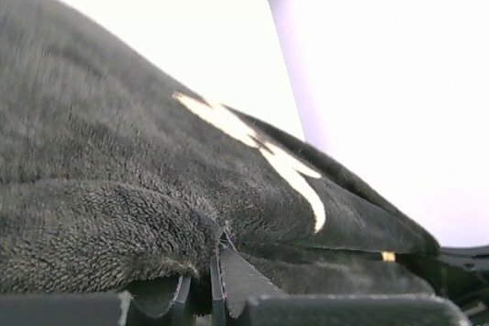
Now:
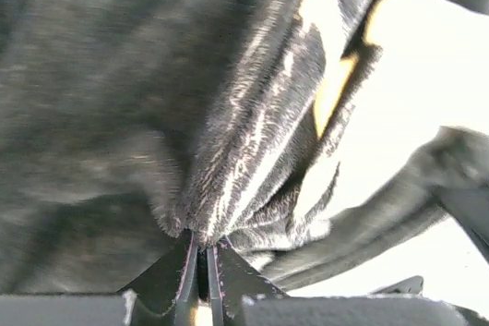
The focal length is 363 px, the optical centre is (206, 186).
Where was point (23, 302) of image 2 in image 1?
on the gripper
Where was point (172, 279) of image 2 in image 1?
on the gripper
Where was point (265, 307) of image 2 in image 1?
on the gripper
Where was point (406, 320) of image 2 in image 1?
on the gripper
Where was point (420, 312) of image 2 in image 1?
on the gripper
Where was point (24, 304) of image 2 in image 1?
on the gripper
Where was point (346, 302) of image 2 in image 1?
on the gripper
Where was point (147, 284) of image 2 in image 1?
on the gripper
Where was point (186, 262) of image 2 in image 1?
on the gripper
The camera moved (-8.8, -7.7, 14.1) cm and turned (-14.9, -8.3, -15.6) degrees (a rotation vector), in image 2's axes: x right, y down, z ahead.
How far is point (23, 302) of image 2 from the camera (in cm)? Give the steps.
In image 1: it moves with the camera, so can't triangulate
Depth by eye: about 3.4 cm
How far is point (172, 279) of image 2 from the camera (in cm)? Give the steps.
In image 1: it moves with the camera, so can't triangulate
Depth by eye: about 8.8 cm
